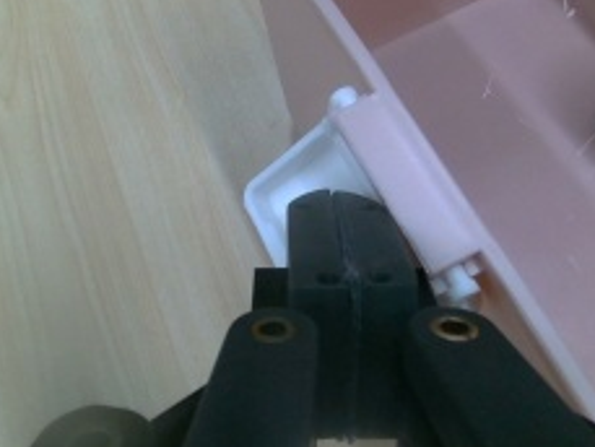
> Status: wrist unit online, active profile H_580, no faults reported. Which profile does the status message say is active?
H_580
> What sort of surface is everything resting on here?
A light wood-grain surface
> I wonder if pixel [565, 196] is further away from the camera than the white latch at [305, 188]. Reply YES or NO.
YES.
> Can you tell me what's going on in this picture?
A black two-fingered gripper is reaching to a white latch on the side of a pink plastic box, which sits on a pale wood-grain surface.
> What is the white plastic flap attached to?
The side of the pink box
